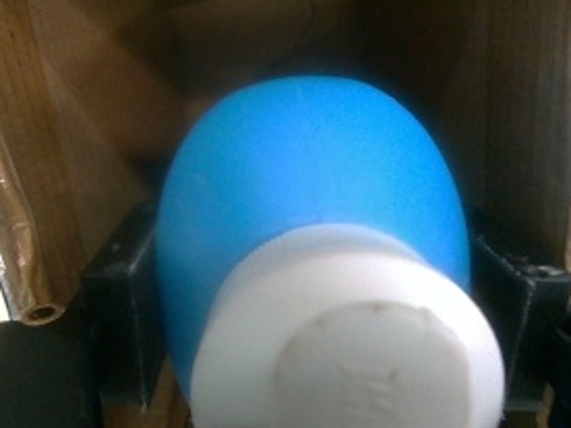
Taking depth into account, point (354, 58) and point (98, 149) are 15 cm apart.
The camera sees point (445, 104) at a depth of 12 cm.
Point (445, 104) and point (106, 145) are 9 cm apart.
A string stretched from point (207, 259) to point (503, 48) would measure 7 cm.
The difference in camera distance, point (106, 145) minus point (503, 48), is 3 cm.
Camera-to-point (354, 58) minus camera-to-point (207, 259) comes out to 14 cm.
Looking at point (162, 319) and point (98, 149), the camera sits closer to point (162, 319).
